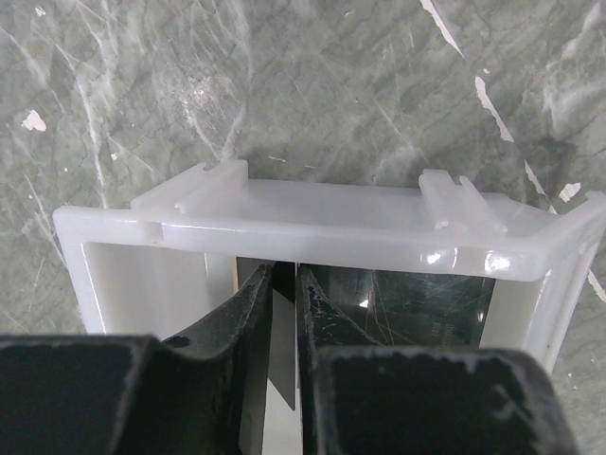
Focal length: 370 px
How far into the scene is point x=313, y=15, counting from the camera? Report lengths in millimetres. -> 149 mm
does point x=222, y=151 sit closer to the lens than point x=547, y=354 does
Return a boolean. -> False
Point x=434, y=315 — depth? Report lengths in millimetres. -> 178 mm
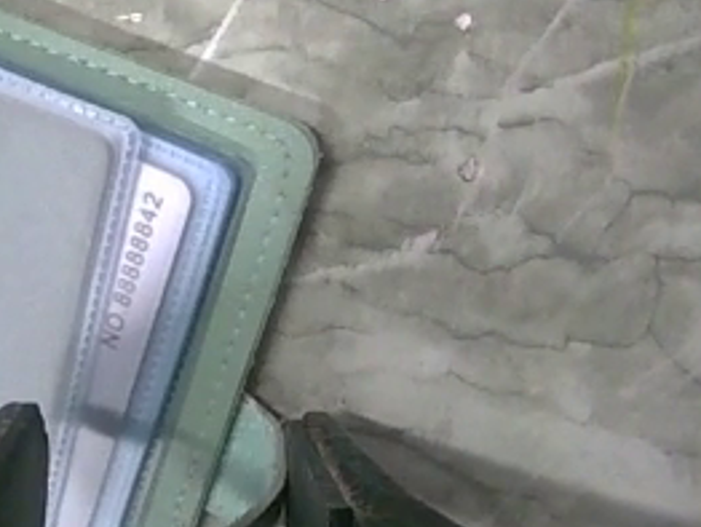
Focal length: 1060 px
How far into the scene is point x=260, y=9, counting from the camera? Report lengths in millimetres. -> 136 mm
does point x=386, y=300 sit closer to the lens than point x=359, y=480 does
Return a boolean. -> False
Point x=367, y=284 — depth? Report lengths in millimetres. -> 145 mm
